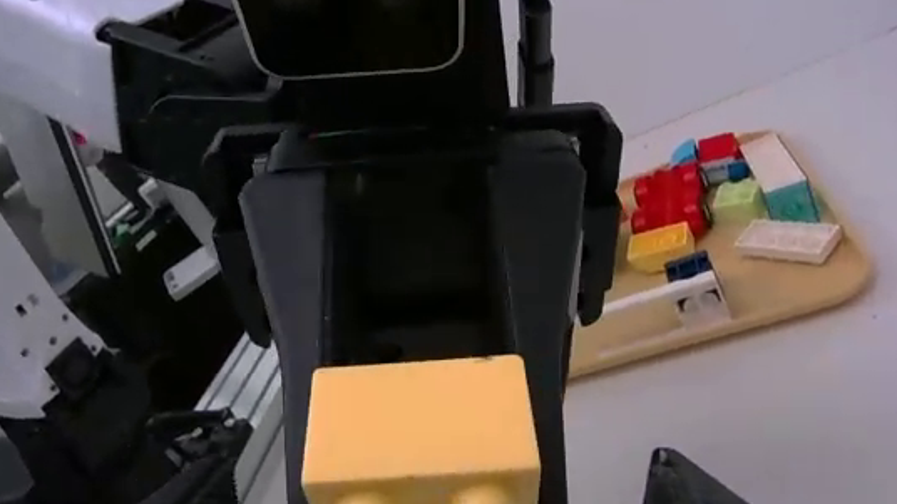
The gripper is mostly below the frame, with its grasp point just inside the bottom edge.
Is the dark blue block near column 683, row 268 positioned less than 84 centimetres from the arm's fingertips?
Yes
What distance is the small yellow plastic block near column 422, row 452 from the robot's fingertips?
0.013 metres
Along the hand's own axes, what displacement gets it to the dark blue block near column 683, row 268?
Right 0.175 metres / down 0.144 metres / forward 0.343 metres
